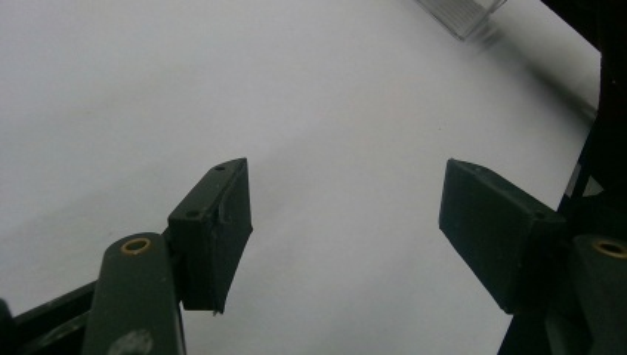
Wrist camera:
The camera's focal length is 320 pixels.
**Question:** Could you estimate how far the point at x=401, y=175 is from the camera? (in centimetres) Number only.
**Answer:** 22

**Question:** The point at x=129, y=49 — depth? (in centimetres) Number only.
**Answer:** 19

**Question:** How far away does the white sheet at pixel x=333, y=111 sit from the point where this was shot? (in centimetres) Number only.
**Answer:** 22

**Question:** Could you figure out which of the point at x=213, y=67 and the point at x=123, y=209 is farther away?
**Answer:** point at x=213, y=67

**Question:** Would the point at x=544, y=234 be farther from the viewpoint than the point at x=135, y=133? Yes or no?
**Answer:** no

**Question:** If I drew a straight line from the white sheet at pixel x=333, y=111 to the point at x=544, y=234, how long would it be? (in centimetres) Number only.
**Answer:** 17

